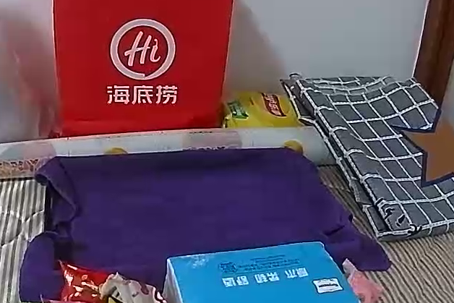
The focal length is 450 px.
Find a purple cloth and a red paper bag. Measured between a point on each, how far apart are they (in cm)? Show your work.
Purple cloth: at (116, 212), depth ≈ 52.3 cm
Red paper bag: at (139, 22), depth ≈ 53.3 cm
Difference across the image ≈ 24.0 cm
Depth difference = 53.3 − 52.3 = 1.0 cm
Straight-line distance = √(difference across the image² + depth difference²) = √(24.0² + 1.0²) = 24.0 cm
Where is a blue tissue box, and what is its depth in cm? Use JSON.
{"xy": [288, 293], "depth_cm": 35.5}
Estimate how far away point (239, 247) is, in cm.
47.9
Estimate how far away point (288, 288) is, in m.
0.358
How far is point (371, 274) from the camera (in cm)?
45.8
